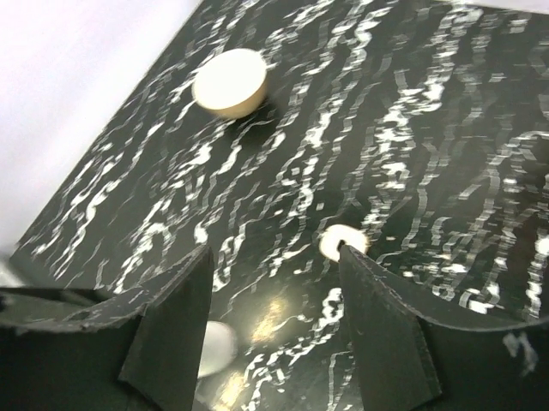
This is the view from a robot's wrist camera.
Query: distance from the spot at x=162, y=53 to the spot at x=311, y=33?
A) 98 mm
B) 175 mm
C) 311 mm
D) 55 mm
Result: C)
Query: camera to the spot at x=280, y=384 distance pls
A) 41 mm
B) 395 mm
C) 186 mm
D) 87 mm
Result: B)
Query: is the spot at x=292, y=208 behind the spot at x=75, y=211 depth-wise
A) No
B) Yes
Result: A)
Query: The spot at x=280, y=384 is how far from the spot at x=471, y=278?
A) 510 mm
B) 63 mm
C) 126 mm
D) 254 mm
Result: D)
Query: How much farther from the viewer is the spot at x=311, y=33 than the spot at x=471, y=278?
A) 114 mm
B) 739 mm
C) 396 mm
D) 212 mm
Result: D)
